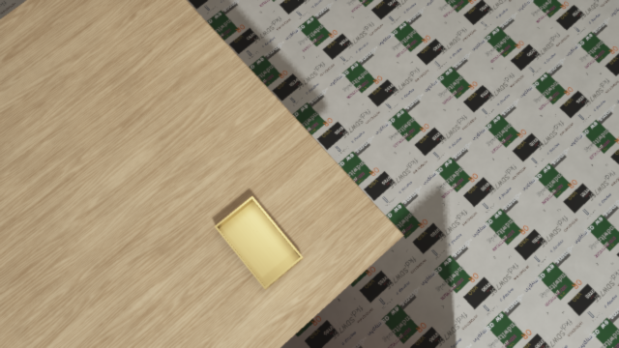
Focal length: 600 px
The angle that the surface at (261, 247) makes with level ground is 0°.
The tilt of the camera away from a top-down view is 14°.
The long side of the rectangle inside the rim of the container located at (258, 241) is 5 in.
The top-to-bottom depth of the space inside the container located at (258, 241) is 1 in.
